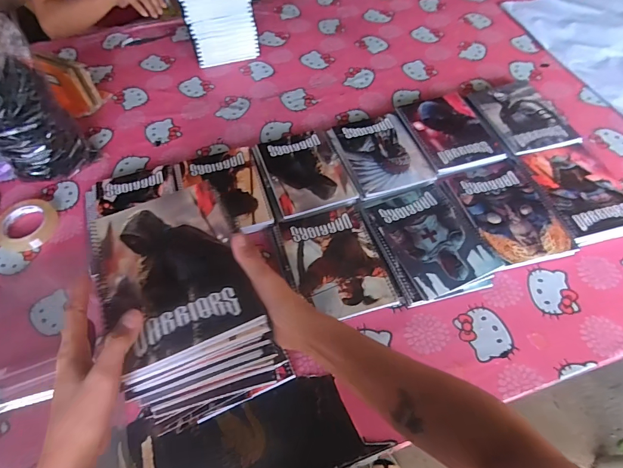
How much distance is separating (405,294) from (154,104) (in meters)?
0.75

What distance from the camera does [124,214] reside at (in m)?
0.45

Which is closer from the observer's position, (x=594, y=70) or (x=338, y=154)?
(x=338, y=154)

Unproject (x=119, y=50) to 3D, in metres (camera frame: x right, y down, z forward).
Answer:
(-0.547, -0.522, 1.067)

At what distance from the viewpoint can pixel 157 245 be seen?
1.413ft

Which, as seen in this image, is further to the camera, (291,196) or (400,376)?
(291,196)

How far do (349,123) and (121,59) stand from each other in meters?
0.68

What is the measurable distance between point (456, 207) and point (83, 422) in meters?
0.63

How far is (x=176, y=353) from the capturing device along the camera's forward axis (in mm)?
367

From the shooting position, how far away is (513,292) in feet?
2.10

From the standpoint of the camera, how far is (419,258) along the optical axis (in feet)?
2.12

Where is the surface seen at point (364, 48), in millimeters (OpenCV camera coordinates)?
(145, -510, 1054)

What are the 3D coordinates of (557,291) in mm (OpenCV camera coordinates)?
(404, 95, 642)

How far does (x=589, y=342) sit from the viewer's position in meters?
0.59

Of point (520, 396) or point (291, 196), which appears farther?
point (291, 196)

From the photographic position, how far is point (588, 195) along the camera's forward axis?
0.72m

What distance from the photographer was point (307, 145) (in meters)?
0.80

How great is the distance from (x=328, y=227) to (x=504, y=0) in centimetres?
100.7

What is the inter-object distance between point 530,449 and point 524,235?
1.476 ft

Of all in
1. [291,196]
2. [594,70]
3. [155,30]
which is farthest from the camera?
[155,30]

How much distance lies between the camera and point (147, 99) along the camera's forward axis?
938 millimetres

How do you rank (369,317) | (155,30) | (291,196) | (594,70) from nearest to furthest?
(369,317) → (291,196) → (594,70) → (155,30)

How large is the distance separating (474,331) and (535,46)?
85.4cm
